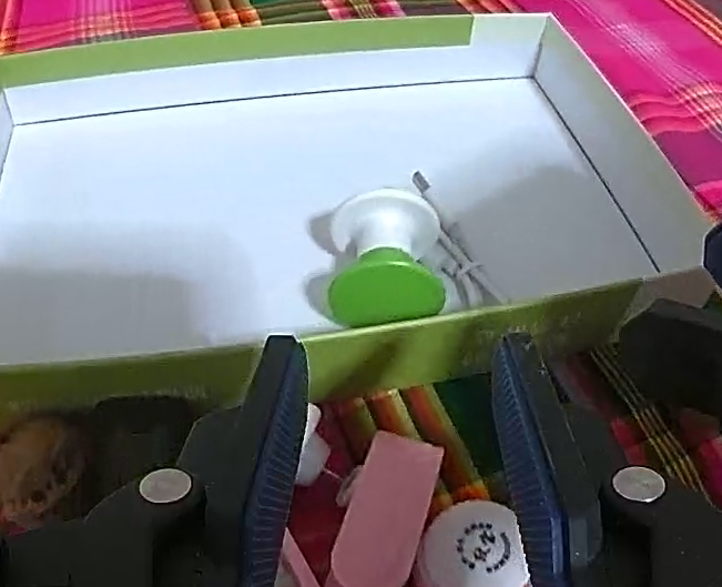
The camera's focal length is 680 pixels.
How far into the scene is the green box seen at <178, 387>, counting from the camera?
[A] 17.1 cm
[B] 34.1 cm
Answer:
A
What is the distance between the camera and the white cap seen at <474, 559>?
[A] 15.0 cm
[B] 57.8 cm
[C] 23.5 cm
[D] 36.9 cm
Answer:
A
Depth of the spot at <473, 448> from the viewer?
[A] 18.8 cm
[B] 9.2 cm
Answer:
A
